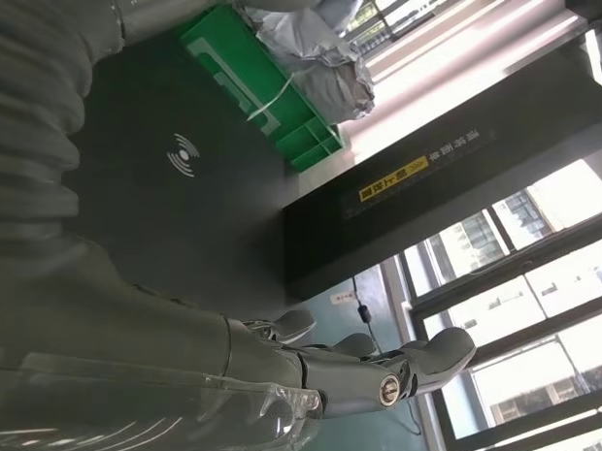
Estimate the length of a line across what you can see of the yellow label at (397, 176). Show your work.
Physical size ≈ 9.4 cm
Edge pixels: (360, 197), (427, 160)
Size in the image = √((427 - 360)² + (197 - 160)²) = 77 px
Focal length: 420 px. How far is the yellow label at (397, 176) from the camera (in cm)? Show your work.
Distance from the camera = focal length · physical size / size in the image = 420 · 9.4 / 77 = 51.3 cm
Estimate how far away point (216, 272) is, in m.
0.399
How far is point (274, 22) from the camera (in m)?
0.598
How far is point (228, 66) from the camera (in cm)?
63.0
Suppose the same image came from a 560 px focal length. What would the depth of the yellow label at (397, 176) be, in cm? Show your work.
Distance from the camera = focal length · physical size / size in the image = 560 · 9.4 / 77 = 68.4 cm
